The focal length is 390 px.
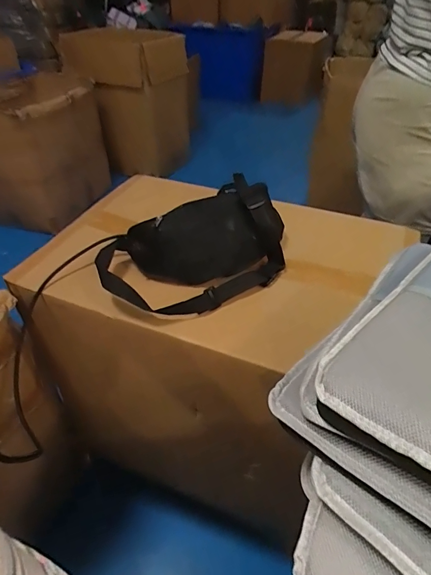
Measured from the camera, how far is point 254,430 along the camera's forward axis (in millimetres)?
536

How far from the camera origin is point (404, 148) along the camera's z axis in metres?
0.866

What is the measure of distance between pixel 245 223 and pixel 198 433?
343 mm

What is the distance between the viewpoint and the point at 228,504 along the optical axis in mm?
995

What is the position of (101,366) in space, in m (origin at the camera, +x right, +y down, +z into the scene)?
(-0.196, 0.136, 0.670)

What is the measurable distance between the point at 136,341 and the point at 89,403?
32.1cm

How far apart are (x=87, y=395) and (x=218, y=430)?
30.6cm

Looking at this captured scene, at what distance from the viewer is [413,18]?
2.474 ft

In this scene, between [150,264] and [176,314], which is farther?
[150,264]

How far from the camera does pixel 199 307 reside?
0.548 metres

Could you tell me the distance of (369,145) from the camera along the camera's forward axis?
3.016ft

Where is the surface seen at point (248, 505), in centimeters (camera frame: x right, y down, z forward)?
(8.3, 55.3, 98.8)

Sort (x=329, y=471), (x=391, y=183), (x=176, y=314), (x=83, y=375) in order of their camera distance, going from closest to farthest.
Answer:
(x=329, y=471) < (x=176, y=314) < (x=83, y=375) < (x=391, y=183)

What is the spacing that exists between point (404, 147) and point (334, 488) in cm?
82.0

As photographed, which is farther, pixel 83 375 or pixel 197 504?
pixel 197 504

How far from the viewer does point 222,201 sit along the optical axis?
58.8cm

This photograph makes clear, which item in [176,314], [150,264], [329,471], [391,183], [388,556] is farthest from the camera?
[391,183]

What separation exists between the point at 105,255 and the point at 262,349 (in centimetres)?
27.0

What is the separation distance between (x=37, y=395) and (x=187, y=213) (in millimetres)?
403

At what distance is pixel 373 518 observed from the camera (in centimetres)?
25.5

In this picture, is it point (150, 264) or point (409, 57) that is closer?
point (150, 264)

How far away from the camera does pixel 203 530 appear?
3.109 ft

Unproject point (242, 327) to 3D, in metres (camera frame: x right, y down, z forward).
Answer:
(0.037, 0.055, 0.534)
